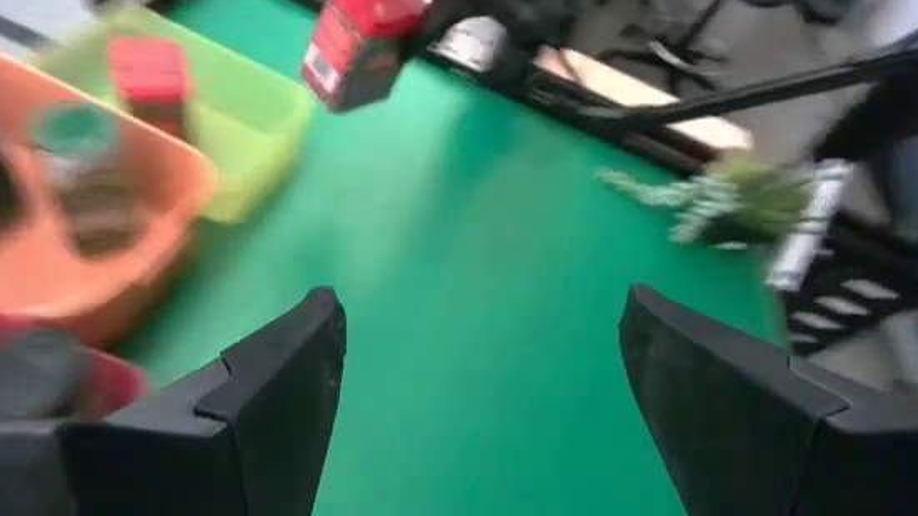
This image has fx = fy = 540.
Input: in the photo, does the spice jar at (x=77, y=132) have to go down or up to get to the orange tray at (x=17, y=272)?
Output: down
Input: If the camera-carrying gripper advances 47 centimeters, do the fingertips stop short of the point even with the spice jar at (x=77, y=132)?
Output: no
Input: Which horizontal way, in image terms, does the orange tray at (x=17, y=272) need to be moved to align with the gripper?
Output: right
